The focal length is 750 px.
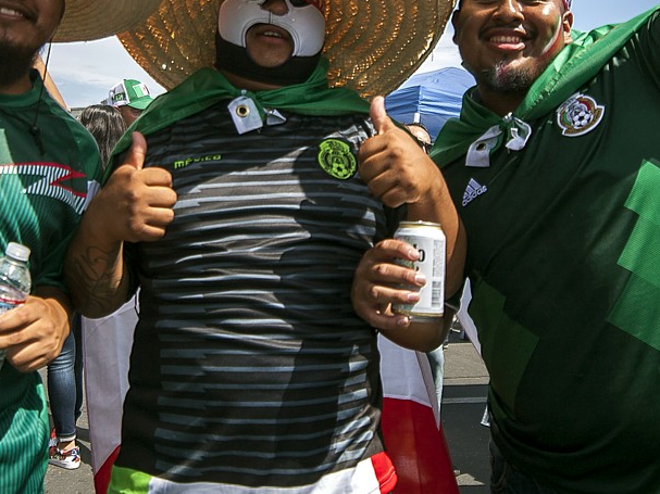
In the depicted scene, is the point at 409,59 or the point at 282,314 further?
the point at 409,59

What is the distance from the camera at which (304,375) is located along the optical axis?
1.75 metres

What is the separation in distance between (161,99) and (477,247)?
0.95 metres

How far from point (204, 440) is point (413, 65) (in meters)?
1.44

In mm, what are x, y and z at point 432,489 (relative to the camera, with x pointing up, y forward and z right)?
(-815, 2670, 333)

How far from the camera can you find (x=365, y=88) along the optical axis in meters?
2.61

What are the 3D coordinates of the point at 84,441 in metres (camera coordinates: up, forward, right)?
(-1.33, 5.04, -1.68)

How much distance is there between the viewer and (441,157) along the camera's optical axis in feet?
7.79

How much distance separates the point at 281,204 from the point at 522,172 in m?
0.70

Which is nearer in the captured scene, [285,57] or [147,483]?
[147,483]

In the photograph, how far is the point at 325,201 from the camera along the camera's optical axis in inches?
72.7

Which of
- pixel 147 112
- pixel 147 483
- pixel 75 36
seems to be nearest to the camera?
pixel 147 483

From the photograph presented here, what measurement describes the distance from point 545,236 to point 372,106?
1.84ft

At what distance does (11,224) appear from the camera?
1.65m

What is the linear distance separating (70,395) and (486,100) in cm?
311

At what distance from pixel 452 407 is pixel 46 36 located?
5.16 meters

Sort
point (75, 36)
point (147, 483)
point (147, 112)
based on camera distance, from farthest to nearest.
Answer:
1. point (75, 36)
2. point (147, 112)
3. point (147, 483)

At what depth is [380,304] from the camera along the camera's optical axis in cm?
172

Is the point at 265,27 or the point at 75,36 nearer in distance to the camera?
the point at 265,27

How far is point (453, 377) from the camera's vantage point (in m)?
7.41

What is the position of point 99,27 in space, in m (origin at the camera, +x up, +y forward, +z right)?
(0.70, 2.30, -0.73)

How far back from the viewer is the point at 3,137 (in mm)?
1696

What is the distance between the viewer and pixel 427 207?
1.81m
